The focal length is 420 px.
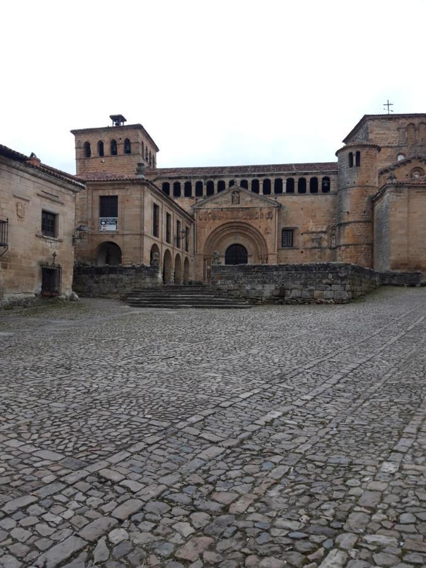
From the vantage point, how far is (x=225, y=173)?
3888 cm

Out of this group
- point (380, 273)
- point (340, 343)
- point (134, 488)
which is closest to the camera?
point (134, 488)

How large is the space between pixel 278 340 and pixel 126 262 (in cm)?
1899

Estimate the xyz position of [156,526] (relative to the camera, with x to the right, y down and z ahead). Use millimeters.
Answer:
(-301, 1287, 2246)

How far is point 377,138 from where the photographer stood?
3975 cm

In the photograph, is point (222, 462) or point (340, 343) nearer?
point (222, 462)

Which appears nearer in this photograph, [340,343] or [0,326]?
[340,343]

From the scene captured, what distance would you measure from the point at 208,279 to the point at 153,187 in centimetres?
1233

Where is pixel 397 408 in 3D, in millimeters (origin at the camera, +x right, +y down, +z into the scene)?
(1798, 1206, 4117)

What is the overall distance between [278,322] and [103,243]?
61.1ft

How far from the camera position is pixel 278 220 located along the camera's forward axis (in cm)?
3759

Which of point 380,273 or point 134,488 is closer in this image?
point 134,488

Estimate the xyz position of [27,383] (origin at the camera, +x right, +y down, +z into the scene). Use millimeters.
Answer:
(-2210, 1184, 5043)

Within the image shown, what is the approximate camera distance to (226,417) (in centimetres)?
392

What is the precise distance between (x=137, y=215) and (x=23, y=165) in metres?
10.2

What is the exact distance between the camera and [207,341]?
27.0ft

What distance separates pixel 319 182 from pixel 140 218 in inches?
745

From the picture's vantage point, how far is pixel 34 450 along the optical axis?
3.17 meters

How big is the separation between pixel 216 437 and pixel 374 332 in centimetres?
665

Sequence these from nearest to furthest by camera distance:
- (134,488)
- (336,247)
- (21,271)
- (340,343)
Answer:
1. (134,488)
2. (340,343)
3. (21,271)
4. (336,247)

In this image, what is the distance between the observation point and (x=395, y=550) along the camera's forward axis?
80.2 inches

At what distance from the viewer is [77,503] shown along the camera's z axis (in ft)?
8.07

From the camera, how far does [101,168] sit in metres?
41.7
